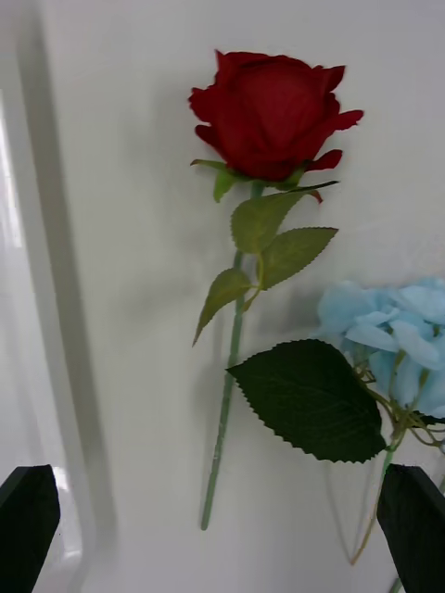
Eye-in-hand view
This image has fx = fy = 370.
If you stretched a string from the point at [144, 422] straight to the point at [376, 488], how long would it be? 21.4 centimetres
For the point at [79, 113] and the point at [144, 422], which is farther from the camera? The point at [144, 422]
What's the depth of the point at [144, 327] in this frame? 25.5 centimetres
